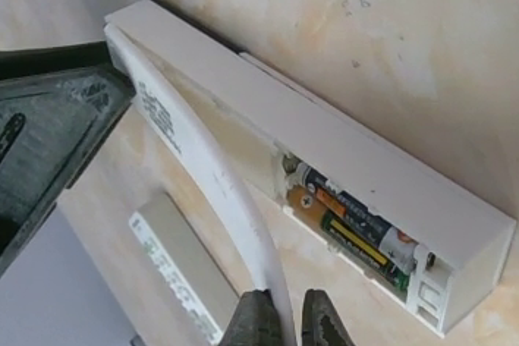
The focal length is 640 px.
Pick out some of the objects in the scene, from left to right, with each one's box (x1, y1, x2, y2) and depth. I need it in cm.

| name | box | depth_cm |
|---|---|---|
| white open box | [107, 0, 516, 334] | 17.4 |
| white rectangular device | [129, 192, 239, 346] | 33.3 |
| battery | [286, 188, 409, 296] | 16.7 |
| battery | [292, 161, 418, 274] | 15.4 |

